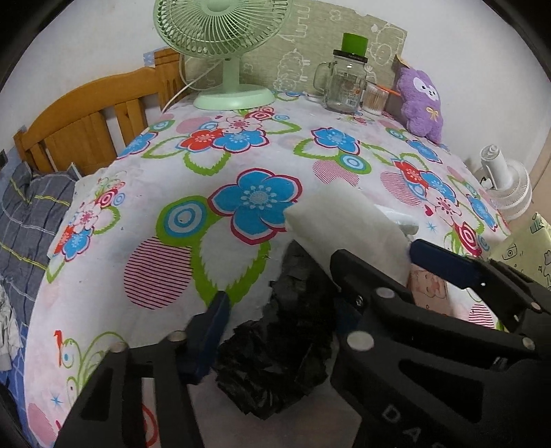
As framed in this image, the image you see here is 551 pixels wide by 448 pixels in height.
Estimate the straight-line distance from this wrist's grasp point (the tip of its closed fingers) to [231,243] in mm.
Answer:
53

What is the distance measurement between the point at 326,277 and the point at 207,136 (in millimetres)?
251

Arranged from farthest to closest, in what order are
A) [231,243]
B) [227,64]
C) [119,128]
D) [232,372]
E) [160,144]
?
[119,128] > [227,64] > [160,144] > [231,243] > [232,372]

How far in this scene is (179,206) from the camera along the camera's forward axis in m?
0.17

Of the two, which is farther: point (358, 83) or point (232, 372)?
point (358, 83)

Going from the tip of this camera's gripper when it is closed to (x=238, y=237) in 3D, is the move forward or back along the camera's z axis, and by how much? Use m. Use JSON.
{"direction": "forward", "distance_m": 0.027}

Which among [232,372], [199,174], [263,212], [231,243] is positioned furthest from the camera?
[199,174]

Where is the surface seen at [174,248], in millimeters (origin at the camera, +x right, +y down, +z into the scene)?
(-77, 6, 146)

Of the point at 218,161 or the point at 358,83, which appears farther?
the point at 358,83

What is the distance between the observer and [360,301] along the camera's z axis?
7.6 cm

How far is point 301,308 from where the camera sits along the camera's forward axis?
96 mm

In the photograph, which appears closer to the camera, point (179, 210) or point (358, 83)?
point (179, 210)

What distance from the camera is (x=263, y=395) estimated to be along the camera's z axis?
7.4 centimetres

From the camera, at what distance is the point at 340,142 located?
0.906ft

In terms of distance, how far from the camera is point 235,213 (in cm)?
17.2

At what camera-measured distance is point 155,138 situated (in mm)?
255

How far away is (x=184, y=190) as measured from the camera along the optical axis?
18.5 centimetres

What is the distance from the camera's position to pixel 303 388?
7.7 centimetres

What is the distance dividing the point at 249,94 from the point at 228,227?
32.8cm

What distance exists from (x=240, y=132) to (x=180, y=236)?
19.0 cm

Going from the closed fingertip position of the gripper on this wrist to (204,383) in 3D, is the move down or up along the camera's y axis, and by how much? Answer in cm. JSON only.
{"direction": "down", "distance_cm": 4.5}

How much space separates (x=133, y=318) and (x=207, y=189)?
0.424 feet

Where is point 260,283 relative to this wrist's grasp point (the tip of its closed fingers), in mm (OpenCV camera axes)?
(-11, -7, 6)

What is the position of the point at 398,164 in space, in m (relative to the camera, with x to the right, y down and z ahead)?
(0.177, -0.112, 0.261)

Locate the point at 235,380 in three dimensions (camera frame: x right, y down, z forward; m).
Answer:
(-0.019, 0.063, 0.080)

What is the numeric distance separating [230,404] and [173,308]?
0.225 ft

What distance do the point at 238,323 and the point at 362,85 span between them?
0.47 m
